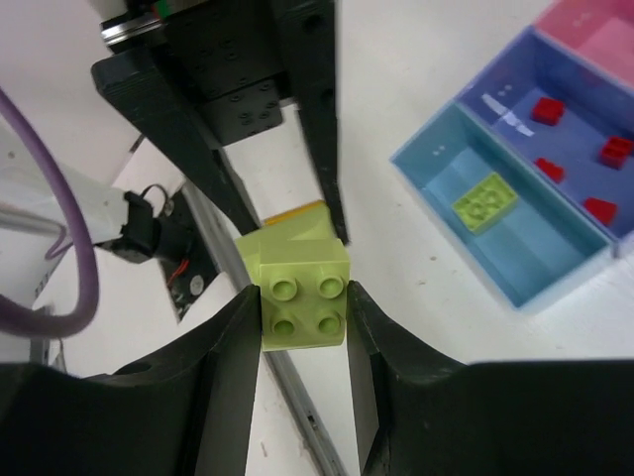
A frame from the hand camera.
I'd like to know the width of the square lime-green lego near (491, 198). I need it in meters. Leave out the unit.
0.050
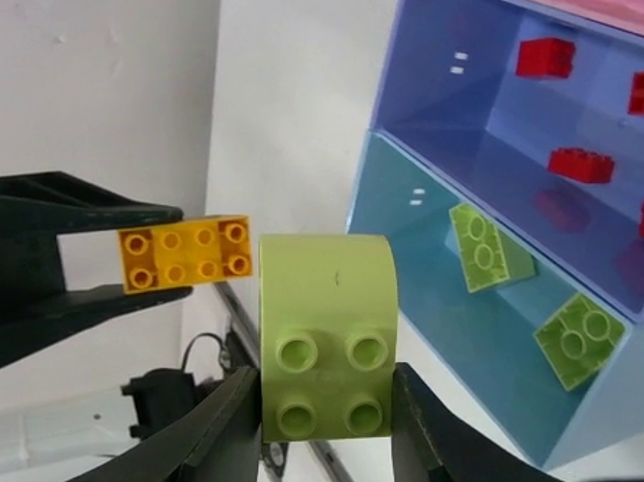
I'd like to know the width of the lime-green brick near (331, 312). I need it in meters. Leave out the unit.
0.031
